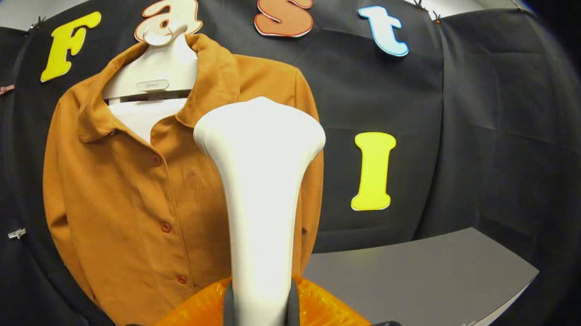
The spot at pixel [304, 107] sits 303 millimeters from the camera.
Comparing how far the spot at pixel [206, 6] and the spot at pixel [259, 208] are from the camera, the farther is the spot at pixel [206, 6].
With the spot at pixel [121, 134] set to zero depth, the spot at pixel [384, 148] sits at 584 millimeters.
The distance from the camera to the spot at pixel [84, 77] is 516 millimeters.
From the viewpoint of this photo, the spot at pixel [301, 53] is 696 millimeters away.
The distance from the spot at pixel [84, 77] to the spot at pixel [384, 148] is 1128 millimeters.
